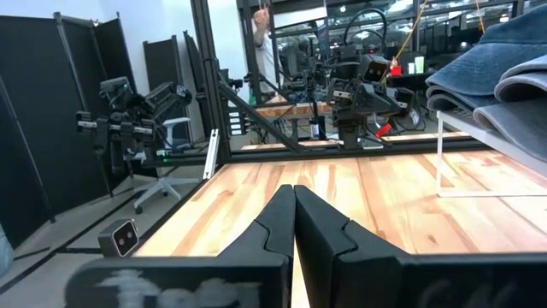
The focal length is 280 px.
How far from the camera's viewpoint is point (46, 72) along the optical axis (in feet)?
8.247

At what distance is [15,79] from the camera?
89.76 inches

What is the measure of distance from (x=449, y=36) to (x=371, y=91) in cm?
417.4

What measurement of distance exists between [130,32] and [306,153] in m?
3.714

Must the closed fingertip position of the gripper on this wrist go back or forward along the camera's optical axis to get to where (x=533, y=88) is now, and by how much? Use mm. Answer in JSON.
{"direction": "forward", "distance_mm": 123}

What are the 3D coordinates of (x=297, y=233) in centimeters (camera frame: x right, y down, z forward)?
(0.8, 2.6, 9.2)

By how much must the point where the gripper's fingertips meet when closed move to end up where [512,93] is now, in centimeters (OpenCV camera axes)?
(20.1, -7.2, 13.4)

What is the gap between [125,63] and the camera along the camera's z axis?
317.5cm

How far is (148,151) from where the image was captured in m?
0.891

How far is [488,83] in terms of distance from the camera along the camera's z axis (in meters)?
0.312

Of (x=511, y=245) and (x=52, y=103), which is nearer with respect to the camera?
(x=511, y=245)

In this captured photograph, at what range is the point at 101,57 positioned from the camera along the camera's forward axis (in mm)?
3142

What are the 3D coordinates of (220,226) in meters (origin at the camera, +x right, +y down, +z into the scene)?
(-0.091, 0.127, 0.490)

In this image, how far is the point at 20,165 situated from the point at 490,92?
3.035 m

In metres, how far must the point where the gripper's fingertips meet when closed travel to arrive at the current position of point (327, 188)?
0.490

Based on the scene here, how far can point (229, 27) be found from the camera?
3.385 metres

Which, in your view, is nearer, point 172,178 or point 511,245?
point 511,245

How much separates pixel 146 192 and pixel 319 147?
2.394 metres

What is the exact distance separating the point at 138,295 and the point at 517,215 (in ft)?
1.792

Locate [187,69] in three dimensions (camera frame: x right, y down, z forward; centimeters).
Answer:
(-110.1, -109.3, 358.2)

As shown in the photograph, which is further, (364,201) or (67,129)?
(67,129)

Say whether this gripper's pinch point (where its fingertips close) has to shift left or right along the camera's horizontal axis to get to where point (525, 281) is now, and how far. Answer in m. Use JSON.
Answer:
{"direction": "right", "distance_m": 0.021}

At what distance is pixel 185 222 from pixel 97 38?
3.470 m

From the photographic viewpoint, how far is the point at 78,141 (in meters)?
2.725

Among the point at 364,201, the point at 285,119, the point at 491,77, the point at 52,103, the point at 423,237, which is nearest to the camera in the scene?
the point at 491,77

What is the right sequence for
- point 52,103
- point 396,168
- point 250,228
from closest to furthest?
point 250,228
point 396,168
point 52,103

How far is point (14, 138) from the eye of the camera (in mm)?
2249
